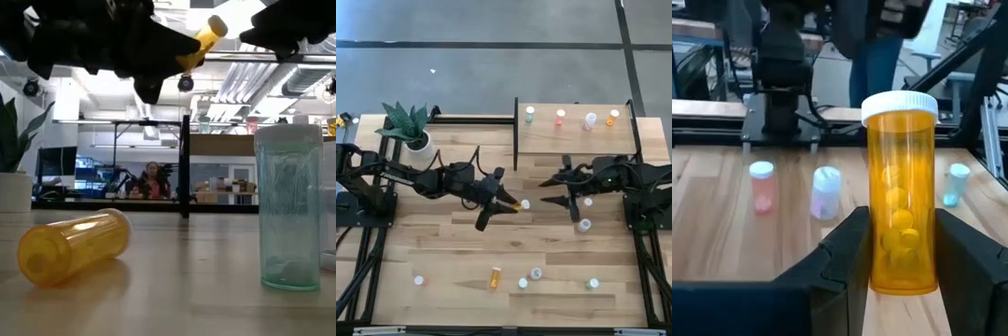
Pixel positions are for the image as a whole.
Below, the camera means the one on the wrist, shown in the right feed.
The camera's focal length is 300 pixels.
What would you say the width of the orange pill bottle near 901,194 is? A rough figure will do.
21 mm
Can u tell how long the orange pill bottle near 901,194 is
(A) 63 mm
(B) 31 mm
(A) 63 mm
